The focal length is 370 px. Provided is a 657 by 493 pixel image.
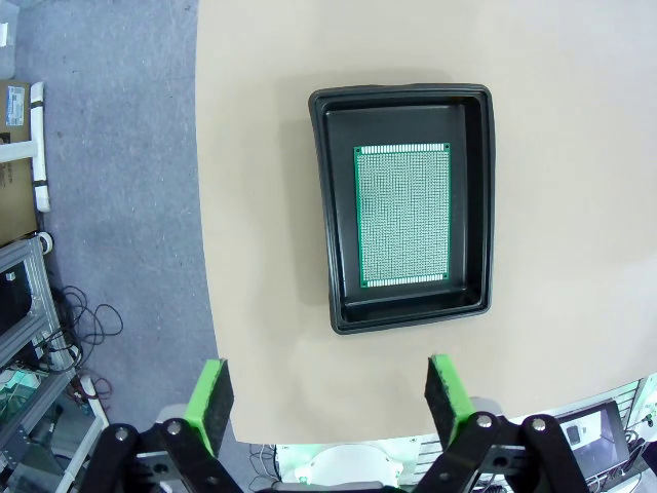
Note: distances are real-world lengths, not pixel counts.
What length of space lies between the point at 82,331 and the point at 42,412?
0.412 meters

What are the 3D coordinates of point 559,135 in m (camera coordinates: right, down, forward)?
(0.216, -0.108, 0.286)

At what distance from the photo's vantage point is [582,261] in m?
0.327

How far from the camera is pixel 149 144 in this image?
1.084 meters

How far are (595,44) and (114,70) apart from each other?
1298 mm

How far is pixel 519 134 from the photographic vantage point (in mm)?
285

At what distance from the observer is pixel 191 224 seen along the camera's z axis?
1177 mm

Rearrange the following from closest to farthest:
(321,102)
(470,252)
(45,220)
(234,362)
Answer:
1. (321,102)
2. (470,252)
3. (234,362)
4. (45,220)

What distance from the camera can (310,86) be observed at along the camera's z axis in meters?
0.267

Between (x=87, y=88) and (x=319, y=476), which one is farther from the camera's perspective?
(x=87, y=88)

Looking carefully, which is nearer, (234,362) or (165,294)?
(234,362)

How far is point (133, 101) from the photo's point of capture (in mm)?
1035

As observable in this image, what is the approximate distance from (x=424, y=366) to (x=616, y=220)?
26.6 centimetres

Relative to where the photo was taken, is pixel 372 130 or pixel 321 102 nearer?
pixel 321 102

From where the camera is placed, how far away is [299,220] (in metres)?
0.299

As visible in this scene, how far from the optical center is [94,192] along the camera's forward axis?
112.0cm

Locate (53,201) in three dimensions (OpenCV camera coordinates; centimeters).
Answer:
(-104.0, -18.6, 111.6)

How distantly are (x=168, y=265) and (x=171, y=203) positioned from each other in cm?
22.2

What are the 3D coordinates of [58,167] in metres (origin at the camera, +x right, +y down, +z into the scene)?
(-0.998, -0.306, 1.080)

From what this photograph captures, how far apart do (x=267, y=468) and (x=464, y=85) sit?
5.797 ft

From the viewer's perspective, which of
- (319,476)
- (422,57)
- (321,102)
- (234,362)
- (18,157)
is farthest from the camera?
(18,157)

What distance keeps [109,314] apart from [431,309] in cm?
137.4

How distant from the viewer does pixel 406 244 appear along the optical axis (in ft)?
1.013
